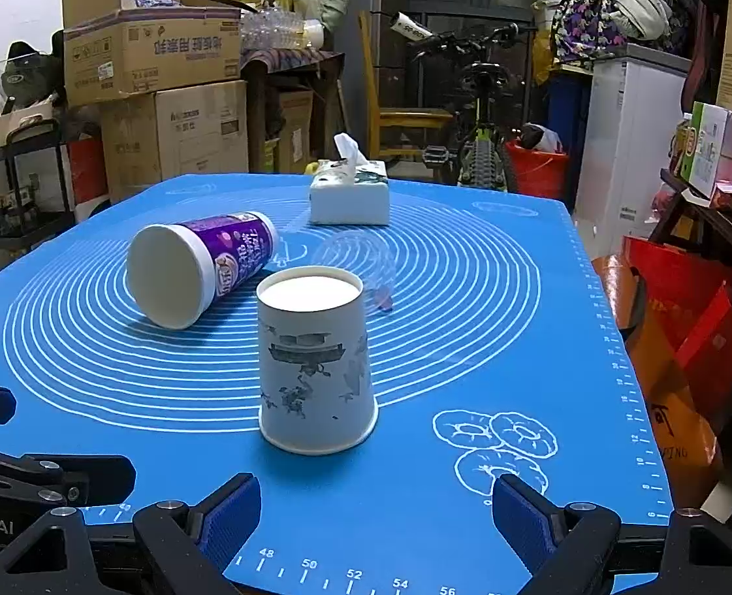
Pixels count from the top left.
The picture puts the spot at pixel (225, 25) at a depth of 1.25 m.
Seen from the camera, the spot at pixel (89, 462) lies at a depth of 0.14 m.
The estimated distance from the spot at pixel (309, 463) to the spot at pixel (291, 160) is 1.80 m.
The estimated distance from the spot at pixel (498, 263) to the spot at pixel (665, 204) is 1.08 m.
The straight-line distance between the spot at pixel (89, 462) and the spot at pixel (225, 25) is 1.45 m.
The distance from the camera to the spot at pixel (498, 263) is 0.48 m.
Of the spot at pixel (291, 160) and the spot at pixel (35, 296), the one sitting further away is the spot at pixel (291, 160).
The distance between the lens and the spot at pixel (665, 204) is 1.23 m.
